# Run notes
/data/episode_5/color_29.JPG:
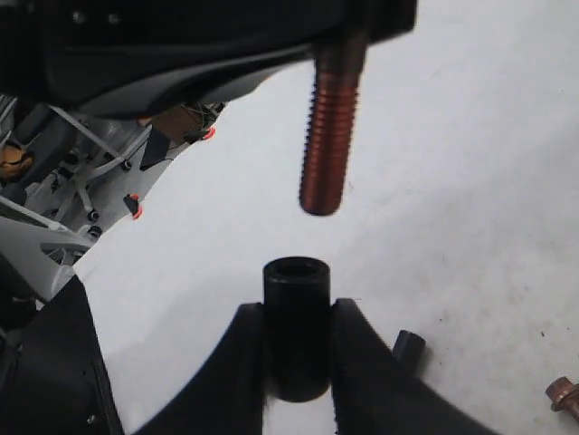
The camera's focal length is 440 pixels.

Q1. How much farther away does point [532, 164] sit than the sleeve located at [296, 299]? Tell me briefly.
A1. Around 8.1 inches deeper.

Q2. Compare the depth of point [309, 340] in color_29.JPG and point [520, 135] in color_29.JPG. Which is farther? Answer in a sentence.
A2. Point [520, 135] in color_29.JPG, it's more distant.

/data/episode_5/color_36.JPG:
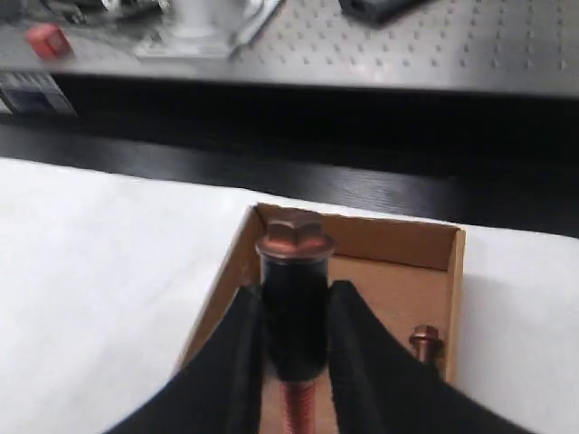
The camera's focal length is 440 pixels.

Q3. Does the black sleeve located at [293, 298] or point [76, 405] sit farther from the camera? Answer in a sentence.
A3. Point [76, 405] is more distant.

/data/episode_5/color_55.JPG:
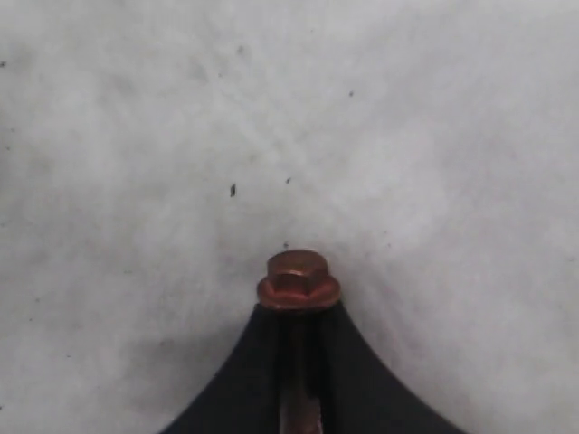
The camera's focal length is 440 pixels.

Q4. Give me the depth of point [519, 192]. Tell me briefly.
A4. Maybe 4.4 inches.

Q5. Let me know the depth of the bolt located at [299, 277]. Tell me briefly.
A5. Approximately 3.9 inches.

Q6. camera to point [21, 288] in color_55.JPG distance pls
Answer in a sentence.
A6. Point [21, 288] in color_55.JPG sits about 4.3 inches away.

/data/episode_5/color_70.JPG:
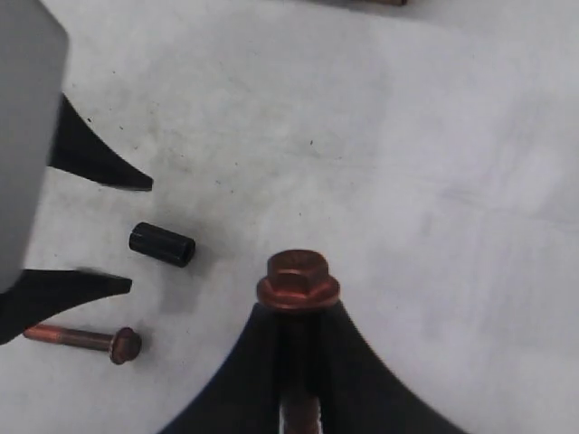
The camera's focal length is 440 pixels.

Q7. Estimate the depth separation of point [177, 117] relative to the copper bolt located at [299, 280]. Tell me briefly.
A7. About 6.7 inches further away.

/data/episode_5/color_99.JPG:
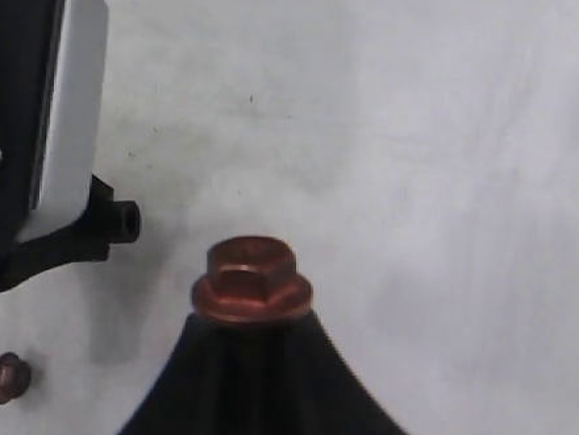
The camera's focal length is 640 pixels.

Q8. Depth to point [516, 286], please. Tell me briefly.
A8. Approximately 10.3 inches.

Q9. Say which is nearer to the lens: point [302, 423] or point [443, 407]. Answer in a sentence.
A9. It's point [302, 423].

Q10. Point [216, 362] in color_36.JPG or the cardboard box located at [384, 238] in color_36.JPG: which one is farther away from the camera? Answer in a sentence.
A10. It would be the cardboard box located at [384, 238] in color_36.JPG.

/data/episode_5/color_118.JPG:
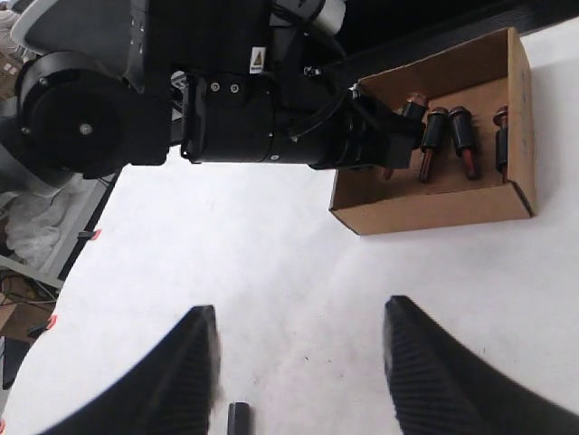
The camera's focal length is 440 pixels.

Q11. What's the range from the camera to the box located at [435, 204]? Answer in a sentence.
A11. It's about 12.7 inches away.

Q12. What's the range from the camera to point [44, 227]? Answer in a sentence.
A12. The camera is 81.6 inches from point [44, 227].

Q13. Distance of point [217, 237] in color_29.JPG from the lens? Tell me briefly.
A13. Around 18.7 inches.

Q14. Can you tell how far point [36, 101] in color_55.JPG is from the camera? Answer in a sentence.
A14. Point [36, 101] in color_55.JPG sits about 3.9 inches away.

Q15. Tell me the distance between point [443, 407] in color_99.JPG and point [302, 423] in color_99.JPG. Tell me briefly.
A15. Straight line: 7.3 inches.

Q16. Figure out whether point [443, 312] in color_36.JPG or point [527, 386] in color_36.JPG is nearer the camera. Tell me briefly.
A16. Closer: point [527, 386] in color_36.JPG

